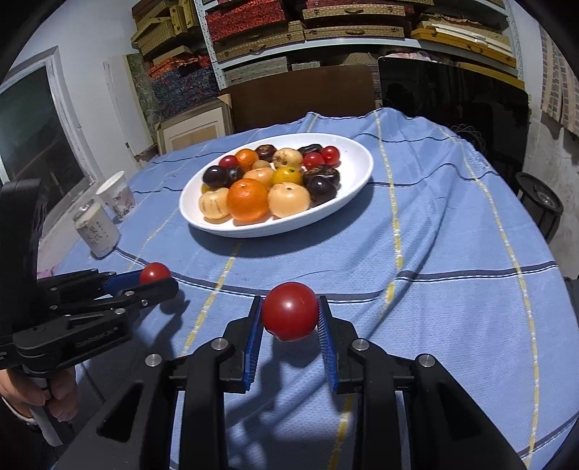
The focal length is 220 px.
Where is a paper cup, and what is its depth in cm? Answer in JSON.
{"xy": [115, 193], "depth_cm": 31.6}
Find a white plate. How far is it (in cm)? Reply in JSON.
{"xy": [356, 163], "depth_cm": 27.1}
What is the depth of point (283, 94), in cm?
103.3
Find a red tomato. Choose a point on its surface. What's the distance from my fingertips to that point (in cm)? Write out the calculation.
Where the fingertips would meet: pixel (292, 308), depth ≈ 12.9 cm
Red tomato: pixel (290, 310), depth ≈ 10.4 cm
Ahead = object depth - fingertip depth = 10.4 - 12.9 = -2.5 cm
Right of the fingertips ≈ -0.1 cm
Down from the fingertips ≈ -0.6 cm
Straight-line distance = √(ahead² + right² + down²) = √((-2.5)² + (-0.1)² + (-0.6)²) = 2.6 cm
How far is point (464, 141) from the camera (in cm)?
29.2
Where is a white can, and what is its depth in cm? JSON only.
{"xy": [105, 240], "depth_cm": 27.6}
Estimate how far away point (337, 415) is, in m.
0.106
